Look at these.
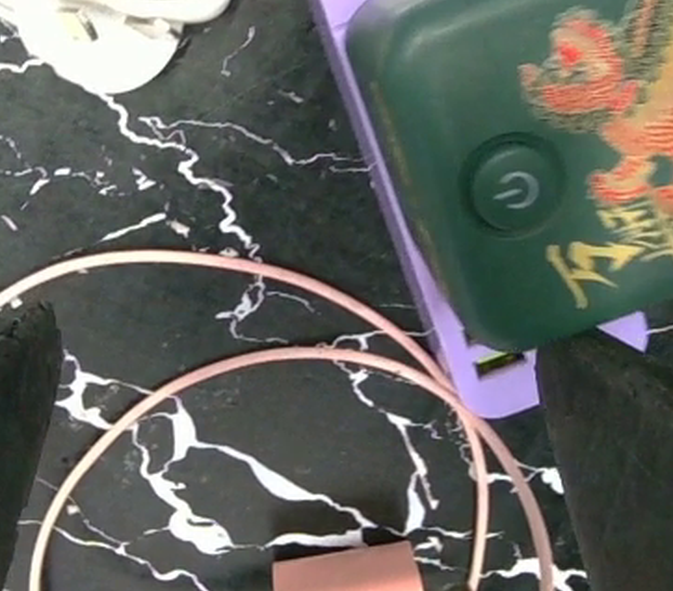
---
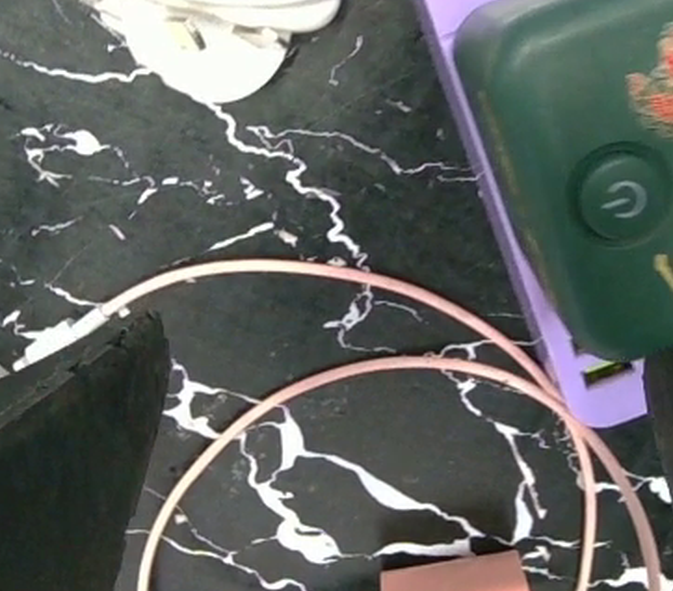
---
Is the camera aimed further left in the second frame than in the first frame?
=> yes
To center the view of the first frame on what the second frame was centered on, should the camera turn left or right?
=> left
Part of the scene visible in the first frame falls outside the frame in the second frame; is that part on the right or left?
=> right
